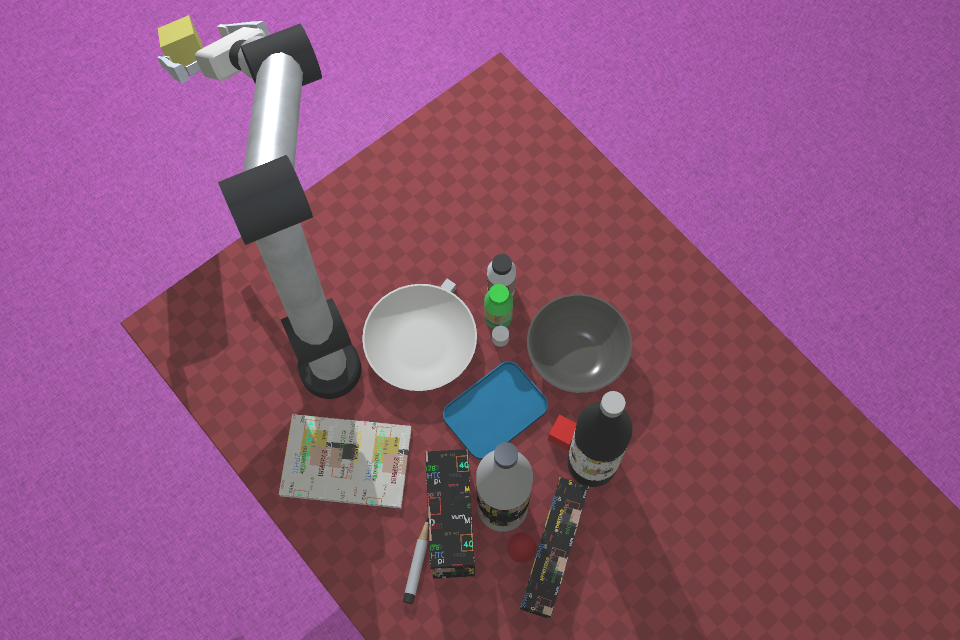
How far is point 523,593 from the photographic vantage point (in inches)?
64.87

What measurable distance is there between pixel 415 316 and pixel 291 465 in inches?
11.92

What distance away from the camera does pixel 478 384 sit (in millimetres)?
1762

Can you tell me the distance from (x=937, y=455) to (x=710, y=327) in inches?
35.49

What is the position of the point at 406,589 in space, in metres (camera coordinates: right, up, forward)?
(-0.106, -0.387, 1.637)

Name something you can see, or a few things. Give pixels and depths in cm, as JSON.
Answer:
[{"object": "ball", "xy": [521, 547], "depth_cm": 162.9}, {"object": "box", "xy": [449, 514], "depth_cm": 159.3}]

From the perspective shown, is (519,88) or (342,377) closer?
(342,377)

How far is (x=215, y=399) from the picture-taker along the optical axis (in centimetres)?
175.8

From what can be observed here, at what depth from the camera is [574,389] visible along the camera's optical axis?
1.73m

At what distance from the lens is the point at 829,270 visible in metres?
2.57

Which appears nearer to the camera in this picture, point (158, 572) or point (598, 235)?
point (598, 235)

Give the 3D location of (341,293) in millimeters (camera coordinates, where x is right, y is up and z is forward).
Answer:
(-222, 42, 1822)

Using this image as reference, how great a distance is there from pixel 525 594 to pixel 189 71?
2.819 ft

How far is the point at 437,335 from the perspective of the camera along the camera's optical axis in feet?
5.88

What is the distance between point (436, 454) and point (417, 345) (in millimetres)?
224

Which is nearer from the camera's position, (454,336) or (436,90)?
(454,336)

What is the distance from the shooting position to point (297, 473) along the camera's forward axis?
170.3cm

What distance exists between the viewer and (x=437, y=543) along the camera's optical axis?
1578 mm
